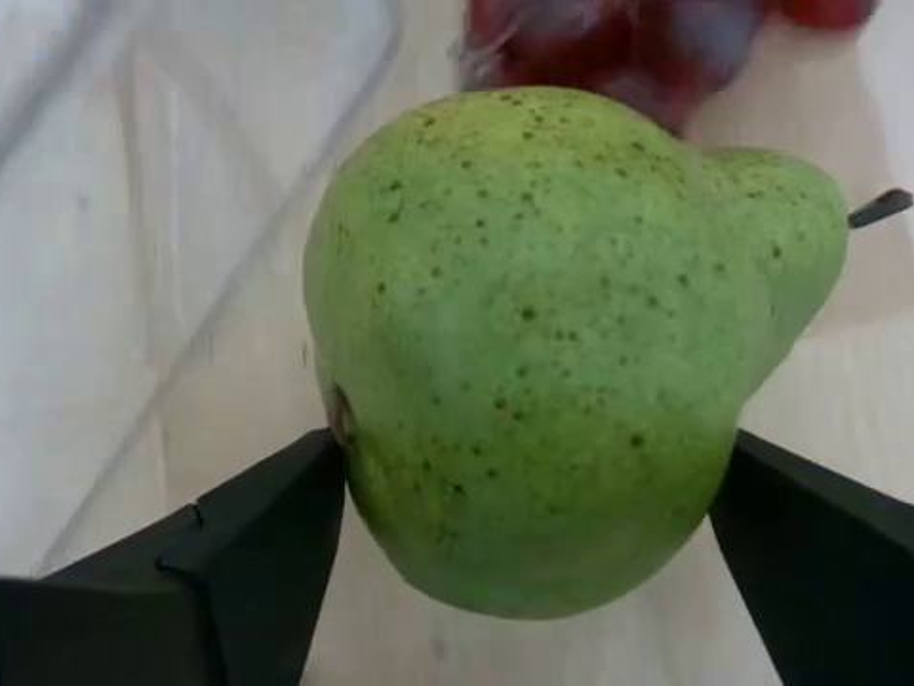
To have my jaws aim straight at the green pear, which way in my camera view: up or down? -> Up
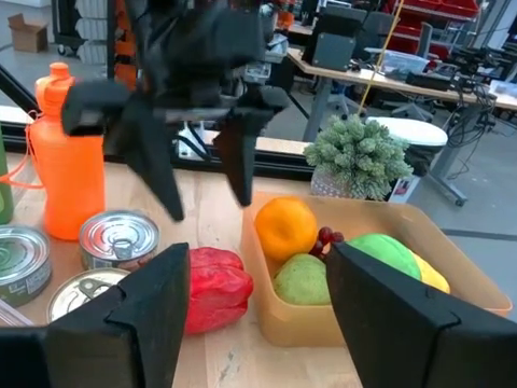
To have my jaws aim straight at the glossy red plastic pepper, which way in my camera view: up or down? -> Down
